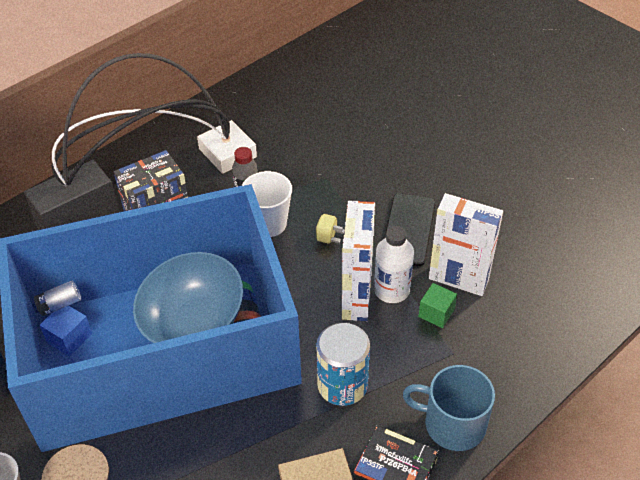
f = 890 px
[request] Quick one: the charger @ 328,229 nearer the lens than the can @ 343,363? Return a boolean.
[reply] false
[request] camera distance: the surface at 523,453 less than the mug @ 458,401? Return a boolean.
[reply] false
[request] Checking: how far is the box @ 464,244 from my camera right now, in m? Answer in a sentence.
[reply] The depth is 1.36 m.
